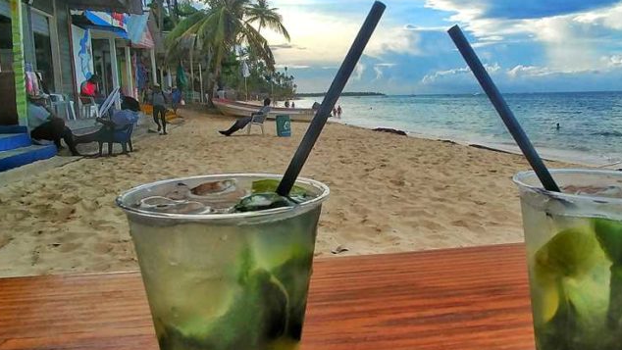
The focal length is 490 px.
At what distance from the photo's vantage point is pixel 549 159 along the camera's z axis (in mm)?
9077

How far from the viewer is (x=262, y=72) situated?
42.4m

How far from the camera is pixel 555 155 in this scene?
10.4 metres

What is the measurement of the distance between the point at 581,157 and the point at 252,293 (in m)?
11.4

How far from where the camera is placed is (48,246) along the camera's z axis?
314 centimetres

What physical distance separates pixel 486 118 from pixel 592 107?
1445 centimetres

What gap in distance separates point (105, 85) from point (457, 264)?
16.0m

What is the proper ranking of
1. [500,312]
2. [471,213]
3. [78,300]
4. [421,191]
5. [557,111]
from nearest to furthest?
[500,312], [78,300], [471,213], [421,191], [557,111]

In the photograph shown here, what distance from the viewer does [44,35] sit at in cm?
915

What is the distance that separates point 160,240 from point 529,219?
361 millimetres

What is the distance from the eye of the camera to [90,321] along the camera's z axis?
0.70 metres

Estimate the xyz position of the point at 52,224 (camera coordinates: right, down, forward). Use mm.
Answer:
(-1723, 321, 3619)

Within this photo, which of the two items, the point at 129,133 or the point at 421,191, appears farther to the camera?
the point at 129,133

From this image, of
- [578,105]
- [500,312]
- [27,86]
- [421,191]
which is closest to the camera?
[500,312]

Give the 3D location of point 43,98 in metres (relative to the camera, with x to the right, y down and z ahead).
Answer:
(-3.76, -1.11, 7.54)

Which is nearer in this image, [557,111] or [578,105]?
[557,111]

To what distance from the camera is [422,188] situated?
5.11m

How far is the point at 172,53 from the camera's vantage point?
24.7m

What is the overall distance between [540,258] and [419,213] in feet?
11.7

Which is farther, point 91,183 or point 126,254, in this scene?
point 91,183

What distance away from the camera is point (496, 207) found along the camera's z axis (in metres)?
4.27

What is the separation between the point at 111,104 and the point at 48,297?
11.3 metres

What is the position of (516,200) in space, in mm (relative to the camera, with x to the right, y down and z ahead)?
(1997, 249, 4560)
